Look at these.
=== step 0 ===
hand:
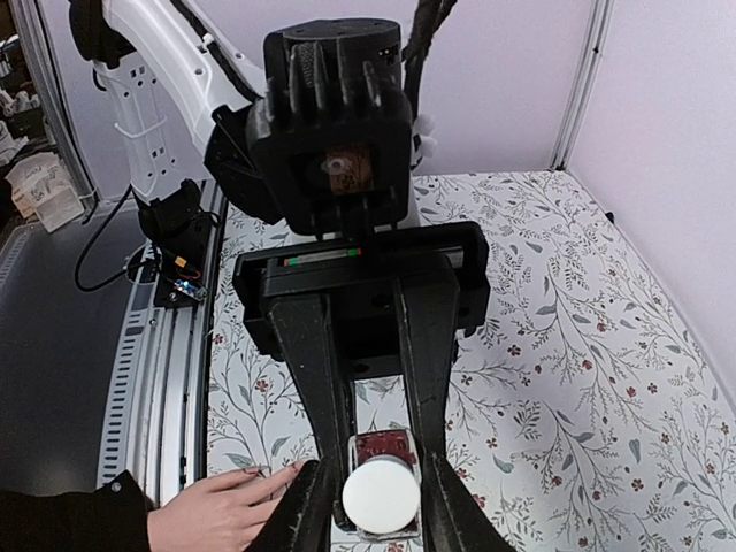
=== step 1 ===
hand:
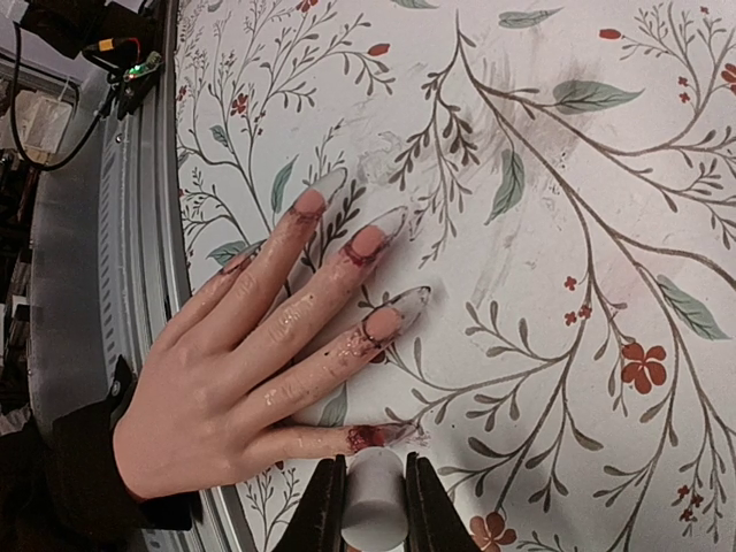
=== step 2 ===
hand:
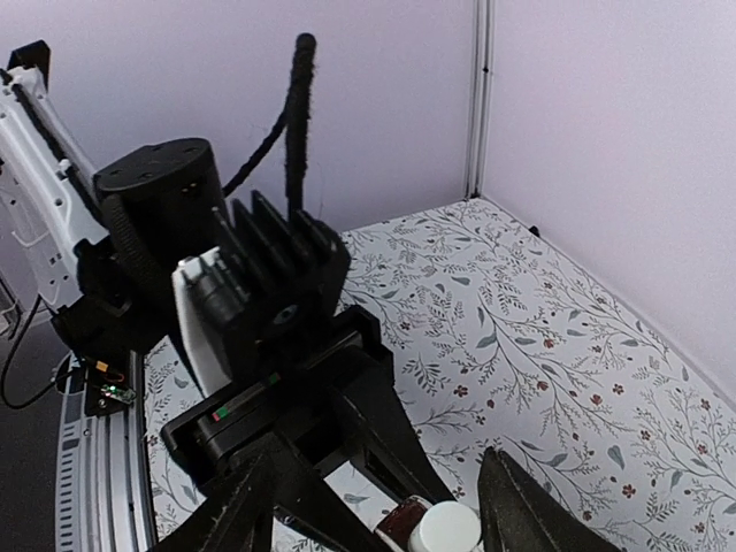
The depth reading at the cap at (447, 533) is 79 mm.
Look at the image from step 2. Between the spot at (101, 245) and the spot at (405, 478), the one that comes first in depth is the spot at (405, 478).
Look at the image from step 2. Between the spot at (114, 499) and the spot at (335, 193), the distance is 632 mm.
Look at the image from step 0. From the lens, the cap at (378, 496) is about 70 mm away.
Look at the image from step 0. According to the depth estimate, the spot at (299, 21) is 532 mm from the camera.
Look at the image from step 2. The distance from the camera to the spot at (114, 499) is 326 mm.
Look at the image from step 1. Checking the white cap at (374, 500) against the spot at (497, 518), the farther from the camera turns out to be the spot at (497, 518).
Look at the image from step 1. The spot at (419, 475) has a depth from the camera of 81 mm.
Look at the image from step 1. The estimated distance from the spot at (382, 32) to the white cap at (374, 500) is 183 mm.
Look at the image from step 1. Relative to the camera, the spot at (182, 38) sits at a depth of 288 mm.
